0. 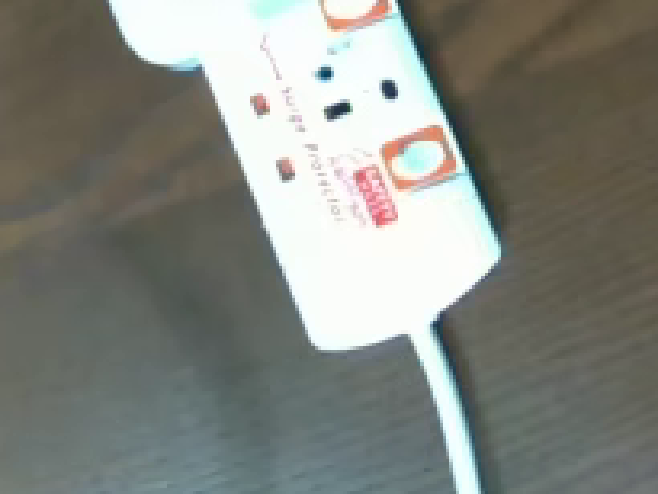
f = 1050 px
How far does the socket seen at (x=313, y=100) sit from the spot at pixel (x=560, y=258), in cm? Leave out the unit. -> 9
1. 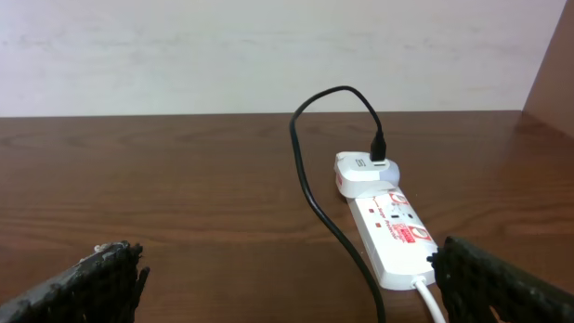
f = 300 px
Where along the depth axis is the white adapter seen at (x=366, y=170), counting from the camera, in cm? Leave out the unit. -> 34
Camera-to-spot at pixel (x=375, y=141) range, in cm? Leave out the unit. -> 35
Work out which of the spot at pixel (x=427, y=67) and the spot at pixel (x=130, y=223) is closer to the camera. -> spot at pixel (x=130, y=223)
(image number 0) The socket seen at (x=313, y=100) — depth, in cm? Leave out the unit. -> 33
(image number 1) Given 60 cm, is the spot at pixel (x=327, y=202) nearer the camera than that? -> yes
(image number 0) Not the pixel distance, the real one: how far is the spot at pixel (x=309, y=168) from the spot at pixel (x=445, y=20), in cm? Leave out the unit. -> 7
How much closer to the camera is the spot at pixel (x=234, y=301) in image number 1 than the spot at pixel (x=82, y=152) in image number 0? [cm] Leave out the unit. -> 10
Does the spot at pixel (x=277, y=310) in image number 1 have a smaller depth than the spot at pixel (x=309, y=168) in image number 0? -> yes
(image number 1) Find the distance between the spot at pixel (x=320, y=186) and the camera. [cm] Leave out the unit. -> 41
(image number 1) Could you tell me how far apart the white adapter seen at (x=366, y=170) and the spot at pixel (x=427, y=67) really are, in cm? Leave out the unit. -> 37
